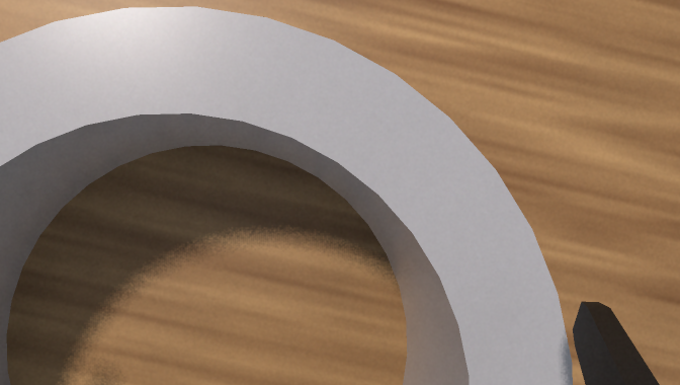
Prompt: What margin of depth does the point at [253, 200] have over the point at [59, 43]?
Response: 49 mm

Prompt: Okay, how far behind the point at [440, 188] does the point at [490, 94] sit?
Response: 50 mm

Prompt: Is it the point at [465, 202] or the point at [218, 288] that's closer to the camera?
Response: the point at [465, 202]

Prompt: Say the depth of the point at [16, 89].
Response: 92 mm

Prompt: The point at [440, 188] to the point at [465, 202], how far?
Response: 4 mm

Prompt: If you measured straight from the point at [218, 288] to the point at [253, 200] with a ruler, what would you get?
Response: 18 mm

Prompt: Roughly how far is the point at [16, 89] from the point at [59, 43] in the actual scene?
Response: 8 mm

